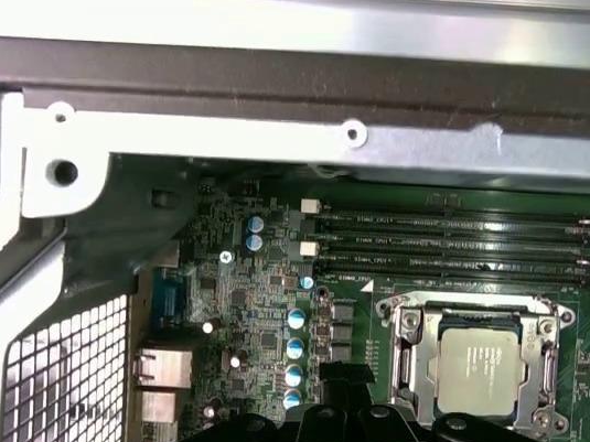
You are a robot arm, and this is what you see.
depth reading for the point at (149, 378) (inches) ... 7.8
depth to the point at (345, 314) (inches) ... 8.5
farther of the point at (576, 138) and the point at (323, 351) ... point at (323, 351)
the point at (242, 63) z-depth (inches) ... 2.9
